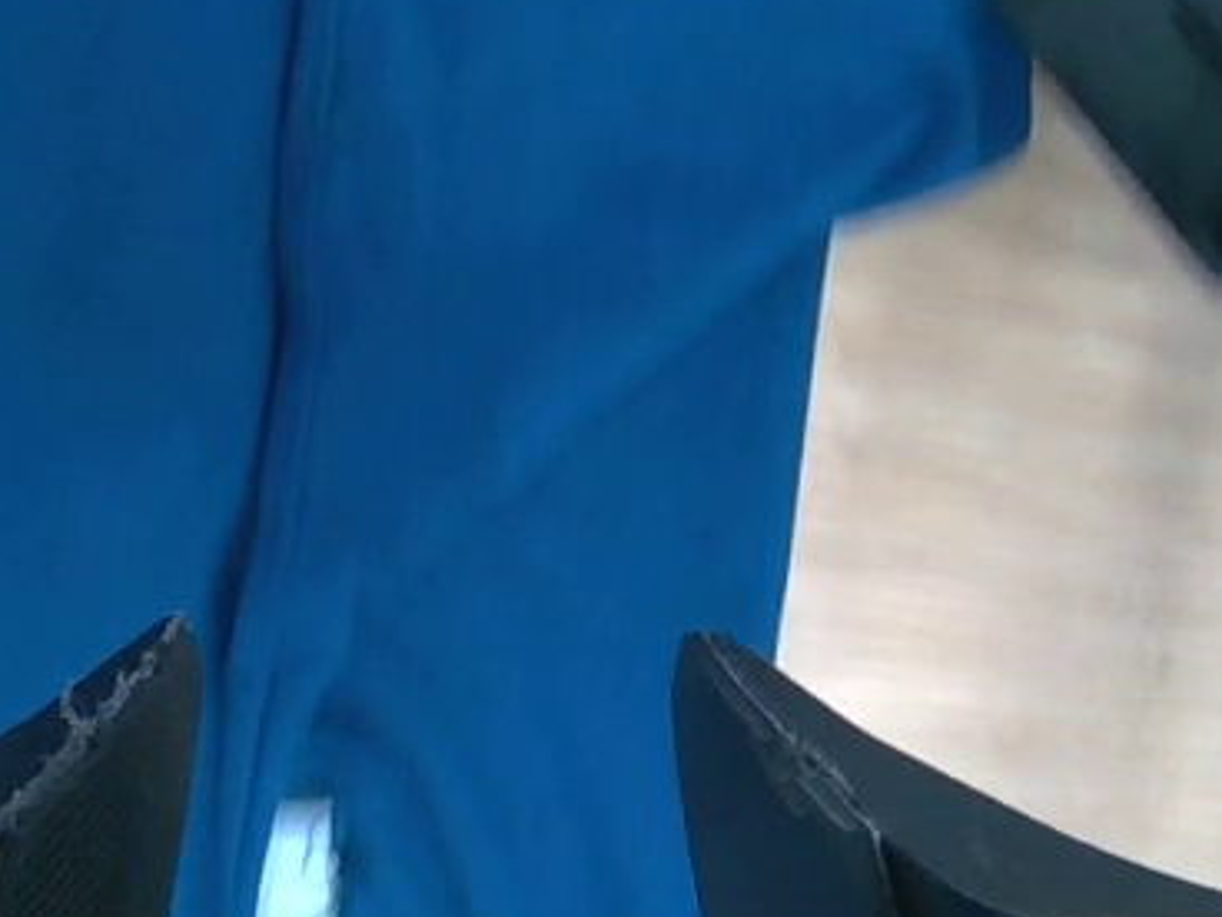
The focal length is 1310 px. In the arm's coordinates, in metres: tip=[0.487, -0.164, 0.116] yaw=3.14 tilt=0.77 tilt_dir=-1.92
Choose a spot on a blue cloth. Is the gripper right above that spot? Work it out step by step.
Blue cloth: at (386, 84)
Where the gripper would land: (293, 519)
Offset right in the image ≈ 0.017 m
Offset up in the image ≈ 0.075 m
Image right, in the arm's axes = (cos(yaw), sin(yaw)) = (cos(3.14), sin(3.14)) = (-1.000, 0.002)
Image up, in the arm's axes = (-sin(yaw), cos(yaw)) = (-0.002, -1.000)
Move = offset right * image right + offset up * image up = 0.017 * (-1.000, 0.002) + 0.075 * (-0.002, -1.000) = (-0.017, -0.075) m
Goal = tip + move = (0.487, -0.164) + (-0.017, -0.075) = (0.470, -0.239) m
Length of the move = sqrt((-0.017)^2 + (-0.075)^2) = 0.077 m
Lined up (within 0.02 m)? 0.077 >= 0.02, so no
